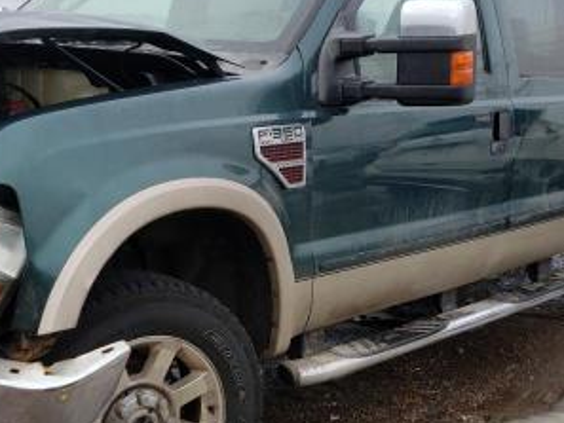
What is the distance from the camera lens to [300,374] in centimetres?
336

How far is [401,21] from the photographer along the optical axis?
3033 mm

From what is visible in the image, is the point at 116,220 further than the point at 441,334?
No

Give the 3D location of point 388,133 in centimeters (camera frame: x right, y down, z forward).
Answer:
(38, -28, 358)

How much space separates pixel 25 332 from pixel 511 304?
2758 millimetres

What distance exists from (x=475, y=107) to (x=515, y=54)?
50 centimetres

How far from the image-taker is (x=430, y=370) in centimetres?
505

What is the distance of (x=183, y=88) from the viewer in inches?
116

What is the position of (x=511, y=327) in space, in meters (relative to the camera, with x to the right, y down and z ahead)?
(1.39, 0.70, 6.03)

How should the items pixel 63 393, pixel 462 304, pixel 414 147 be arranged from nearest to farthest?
pixel 63 393 → pixel 414 147 → pixel 462 304

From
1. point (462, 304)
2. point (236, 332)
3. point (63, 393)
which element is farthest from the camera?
point (462, 304)

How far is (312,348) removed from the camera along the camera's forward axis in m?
3.68

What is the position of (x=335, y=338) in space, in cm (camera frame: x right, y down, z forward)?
(22, 52, 404)

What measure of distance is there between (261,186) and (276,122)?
0.72 ft

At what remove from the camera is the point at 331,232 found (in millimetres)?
3404

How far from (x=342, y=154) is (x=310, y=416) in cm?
142

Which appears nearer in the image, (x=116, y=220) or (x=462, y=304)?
(x=116, y=220)

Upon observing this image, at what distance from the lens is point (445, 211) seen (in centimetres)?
396

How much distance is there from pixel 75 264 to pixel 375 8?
5.78 feet

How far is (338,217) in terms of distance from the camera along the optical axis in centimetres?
342

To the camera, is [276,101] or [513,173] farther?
[513,173]

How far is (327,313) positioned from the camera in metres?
3.53

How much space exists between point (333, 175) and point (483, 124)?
987 millimetres
